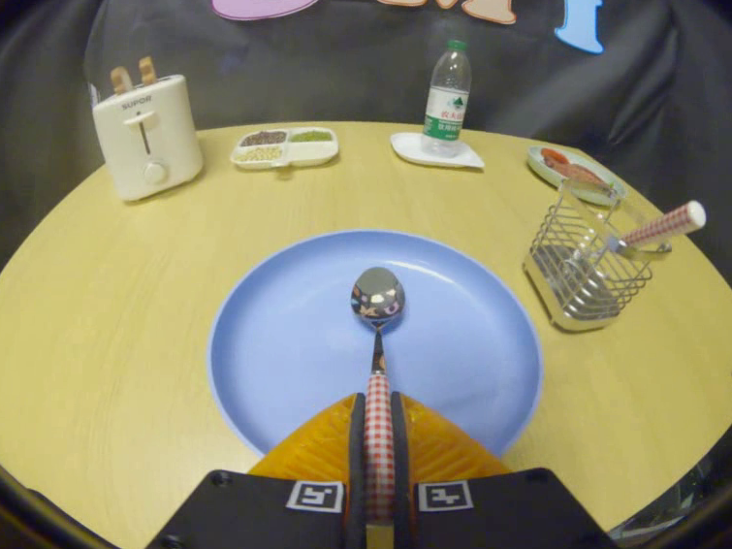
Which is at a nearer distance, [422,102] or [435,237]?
[435,237]

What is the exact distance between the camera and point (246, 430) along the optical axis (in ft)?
0.449

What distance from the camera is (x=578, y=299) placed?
19.9 centimetres

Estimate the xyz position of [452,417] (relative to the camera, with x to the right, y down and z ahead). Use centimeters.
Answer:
(4.9, 9.5, 16.2)

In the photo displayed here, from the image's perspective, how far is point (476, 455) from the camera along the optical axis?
0.083 m

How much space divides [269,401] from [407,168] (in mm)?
396

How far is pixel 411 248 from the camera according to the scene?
0.256 metres

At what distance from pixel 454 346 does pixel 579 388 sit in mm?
108

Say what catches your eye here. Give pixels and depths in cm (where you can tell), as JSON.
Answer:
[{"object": "wire cutlery holder", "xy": [586, 270]}, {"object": "metal spoon", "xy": [378, 299], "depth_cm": 20.5}, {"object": "red-checked-handled fork", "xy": [664, 224]}, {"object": "round blue plate", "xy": [301, 347], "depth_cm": 19.8}]

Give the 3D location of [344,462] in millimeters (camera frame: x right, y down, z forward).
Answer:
(-8, 68, 84)

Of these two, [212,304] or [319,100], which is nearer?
[212,304]

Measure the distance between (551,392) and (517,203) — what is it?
0.981 ft

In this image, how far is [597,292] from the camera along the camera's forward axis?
18.7 centimetres

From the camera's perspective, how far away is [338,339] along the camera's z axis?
0.204 meters

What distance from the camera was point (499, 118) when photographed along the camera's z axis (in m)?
0.660

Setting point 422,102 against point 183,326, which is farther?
point 422,102

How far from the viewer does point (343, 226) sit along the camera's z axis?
316 mm

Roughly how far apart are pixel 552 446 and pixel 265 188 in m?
0.406
